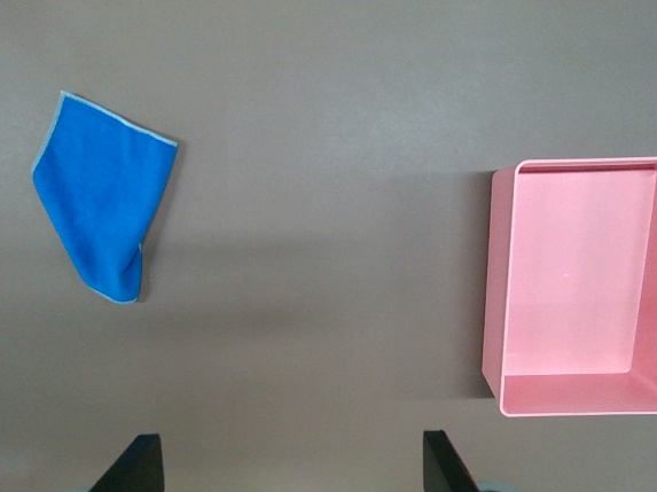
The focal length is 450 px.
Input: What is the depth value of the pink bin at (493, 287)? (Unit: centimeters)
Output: 59.7 cm
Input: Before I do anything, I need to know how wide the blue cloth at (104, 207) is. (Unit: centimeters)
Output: 17.1 cm
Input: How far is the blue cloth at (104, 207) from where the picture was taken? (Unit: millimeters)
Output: 621 mm
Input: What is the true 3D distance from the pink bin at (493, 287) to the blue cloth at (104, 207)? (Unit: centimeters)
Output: 54.9 cm
